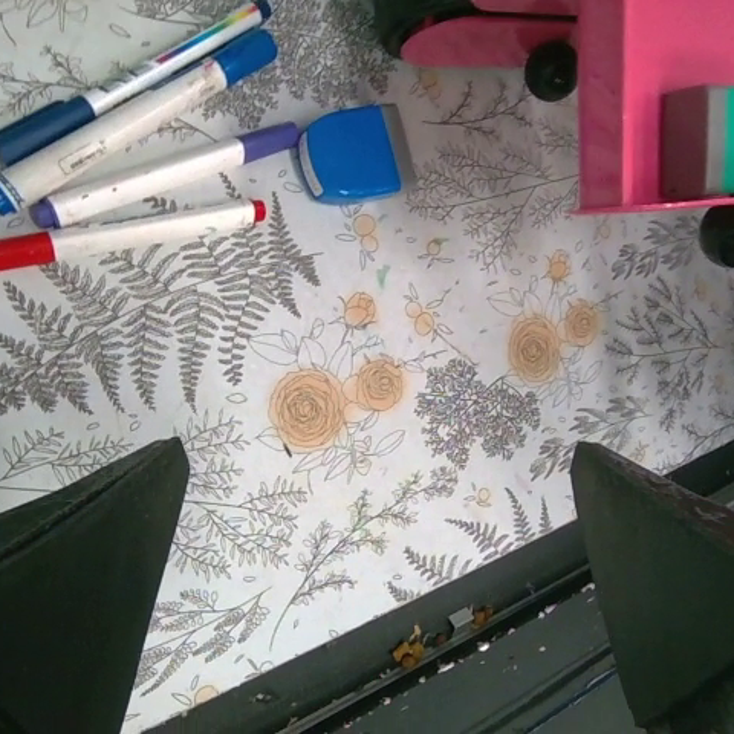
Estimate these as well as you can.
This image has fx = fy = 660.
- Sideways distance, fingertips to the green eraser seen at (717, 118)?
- Right 13.5 cm.
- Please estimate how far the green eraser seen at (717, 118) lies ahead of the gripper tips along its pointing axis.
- Roughly 16.5 cm.
